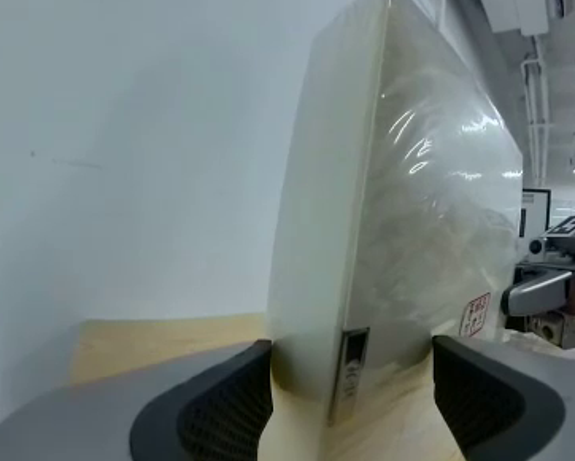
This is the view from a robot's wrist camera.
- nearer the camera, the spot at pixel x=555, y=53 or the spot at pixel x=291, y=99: The spot at pixel x=291, y=99.
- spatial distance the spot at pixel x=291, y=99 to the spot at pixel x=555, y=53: 337.6 cm.
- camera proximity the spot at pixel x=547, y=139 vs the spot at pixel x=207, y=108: The spot at pixel x=207, y=108.
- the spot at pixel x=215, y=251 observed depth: 46.7 cm.
